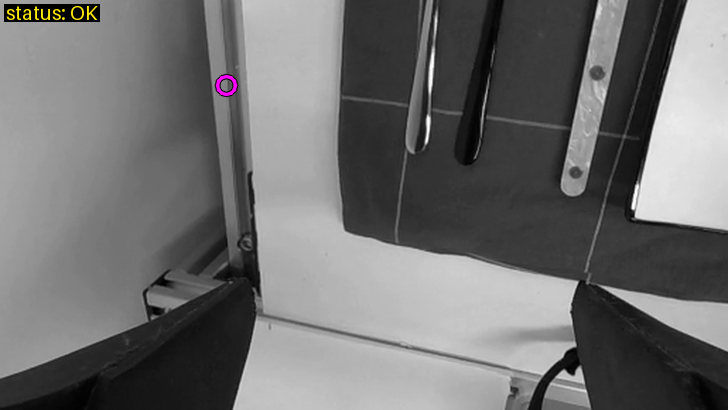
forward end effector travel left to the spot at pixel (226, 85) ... 0.189 metres.
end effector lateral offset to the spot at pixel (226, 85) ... 0.114 metres to the left.
